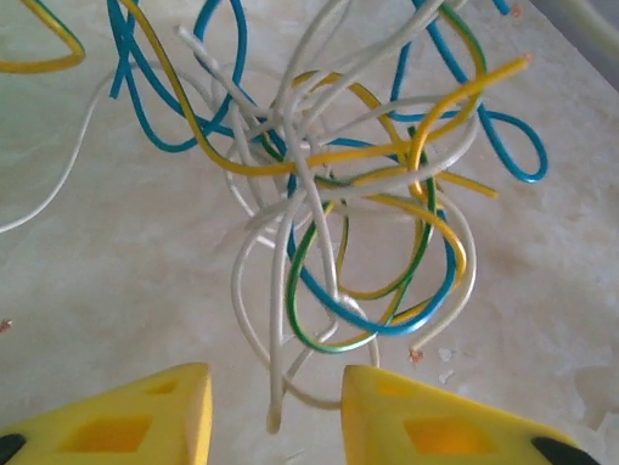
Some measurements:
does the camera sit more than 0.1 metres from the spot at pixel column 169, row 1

Yes

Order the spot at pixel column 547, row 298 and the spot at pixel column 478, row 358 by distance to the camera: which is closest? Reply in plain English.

It looks like the spot at pixel column 478, row 358 is nearer.

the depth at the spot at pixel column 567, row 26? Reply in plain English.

About 0.572 metres from the camera.

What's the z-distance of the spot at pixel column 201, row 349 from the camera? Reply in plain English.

Looks like 0.172 metres.

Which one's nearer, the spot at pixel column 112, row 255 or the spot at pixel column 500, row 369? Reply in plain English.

Should be the spot at pixel column 112, row 255.

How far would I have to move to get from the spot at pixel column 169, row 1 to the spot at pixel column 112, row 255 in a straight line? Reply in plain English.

roughly 0.155 metres

